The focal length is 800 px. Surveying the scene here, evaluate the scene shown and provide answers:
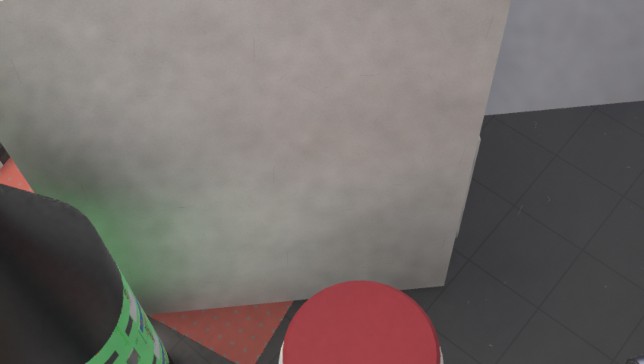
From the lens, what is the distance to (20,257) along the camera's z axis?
0.305m

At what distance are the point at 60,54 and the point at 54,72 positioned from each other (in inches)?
0.44

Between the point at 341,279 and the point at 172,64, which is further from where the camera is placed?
the point at 341,279

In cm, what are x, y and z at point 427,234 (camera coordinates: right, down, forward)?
(6.2, 3.1, 46.7)

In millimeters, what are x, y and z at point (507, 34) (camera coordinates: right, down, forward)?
(85, -67, 364)

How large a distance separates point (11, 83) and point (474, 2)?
7.33 inches

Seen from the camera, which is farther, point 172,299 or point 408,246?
point 172,299

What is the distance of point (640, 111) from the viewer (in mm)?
604

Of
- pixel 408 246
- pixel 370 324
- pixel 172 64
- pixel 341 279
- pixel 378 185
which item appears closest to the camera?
pixel 172 64

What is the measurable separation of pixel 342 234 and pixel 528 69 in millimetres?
142

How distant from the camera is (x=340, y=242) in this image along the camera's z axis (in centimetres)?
46.5

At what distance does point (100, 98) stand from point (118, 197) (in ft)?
0.264

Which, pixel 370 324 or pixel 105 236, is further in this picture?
pixel 105 236

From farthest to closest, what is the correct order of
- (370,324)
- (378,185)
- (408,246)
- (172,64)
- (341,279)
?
(341,279) → (408,246) → (378,185) → (370,324) → (172,64)

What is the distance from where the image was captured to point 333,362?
36.8 cm

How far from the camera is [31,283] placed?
12.24 inches

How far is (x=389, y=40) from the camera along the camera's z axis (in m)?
0.319

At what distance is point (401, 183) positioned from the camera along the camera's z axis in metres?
0.415

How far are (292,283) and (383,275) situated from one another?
0.059 metres

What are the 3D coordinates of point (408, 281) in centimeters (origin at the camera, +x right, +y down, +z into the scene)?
(5.7, 6.5, 52.2)

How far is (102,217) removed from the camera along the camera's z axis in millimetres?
417

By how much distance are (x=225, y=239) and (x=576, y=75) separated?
20.7cm

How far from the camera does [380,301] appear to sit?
383 millimetres
